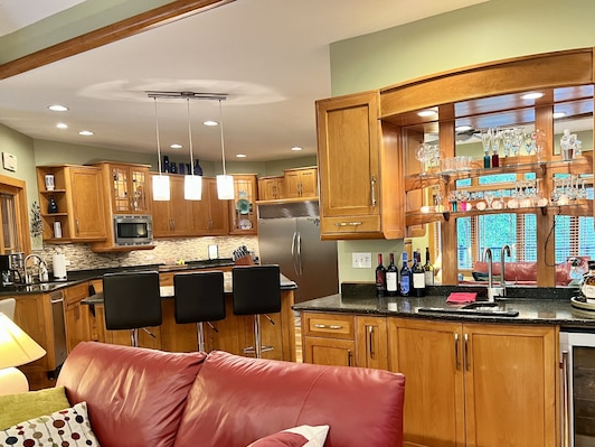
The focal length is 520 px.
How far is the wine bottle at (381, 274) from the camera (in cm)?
363.7
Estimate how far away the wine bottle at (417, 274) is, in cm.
349.8
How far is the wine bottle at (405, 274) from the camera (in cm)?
354.5
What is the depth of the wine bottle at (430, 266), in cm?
358.6
